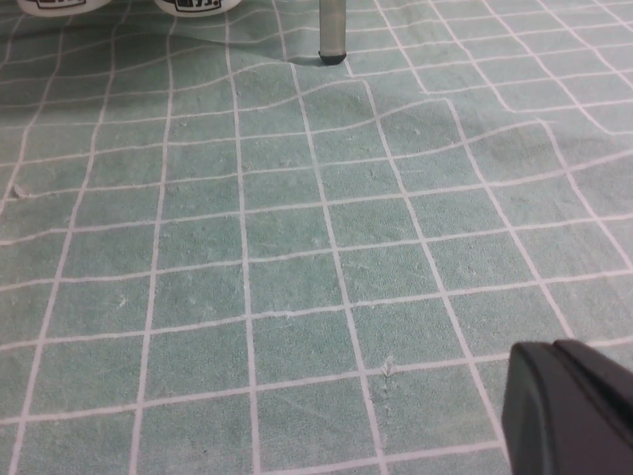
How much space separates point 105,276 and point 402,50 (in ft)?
1.003

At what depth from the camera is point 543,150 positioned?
1.250ft

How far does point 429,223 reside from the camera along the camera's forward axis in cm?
33.7

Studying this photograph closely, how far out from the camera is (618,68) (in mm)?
452

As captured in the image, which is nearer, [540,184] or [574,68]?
[540,184]

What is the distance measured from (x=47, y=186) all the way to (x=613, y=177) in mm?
346

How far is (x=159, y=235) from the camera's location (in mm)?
338

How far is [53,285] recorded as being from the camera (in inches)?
12.28

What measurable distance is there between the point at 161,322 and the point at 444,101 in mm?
256

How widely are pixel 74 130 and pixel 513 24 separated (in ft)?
1.198

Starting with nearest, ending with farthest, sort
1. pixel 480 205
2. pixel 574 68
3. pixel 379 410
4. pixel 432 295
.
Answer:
pixel 379 410, pixel 432 295, pixel 480 205, pixel 574 68

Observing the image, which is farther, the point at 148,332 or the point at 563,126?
the point at 563,126

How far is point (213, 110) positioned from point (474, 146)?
0.185m

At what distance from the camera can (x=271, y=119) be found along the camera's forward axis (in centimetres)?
42.4

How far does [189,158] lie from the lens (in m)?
0.393

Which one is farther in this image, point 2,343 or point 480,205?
point 480,205

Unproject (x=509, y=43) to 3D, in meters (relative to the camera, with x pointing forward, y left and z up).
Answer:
(0.491, -0.155, 0.157)

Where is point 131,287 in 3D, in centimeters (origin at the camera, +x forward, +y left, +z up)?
(30.9, 9.7, -2.6)

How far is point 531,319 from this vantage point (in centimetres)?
28.5

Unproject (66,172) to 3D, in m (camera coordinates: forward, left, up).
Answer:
(0.386, 0.163, 0.042)

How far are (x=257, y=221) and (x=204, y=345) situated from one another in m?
0.090

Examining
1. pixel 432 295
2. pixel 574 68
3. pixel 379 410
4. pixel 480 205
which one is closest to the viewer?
pixel 379 410

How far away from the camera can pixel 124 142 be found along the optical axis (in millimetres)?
409
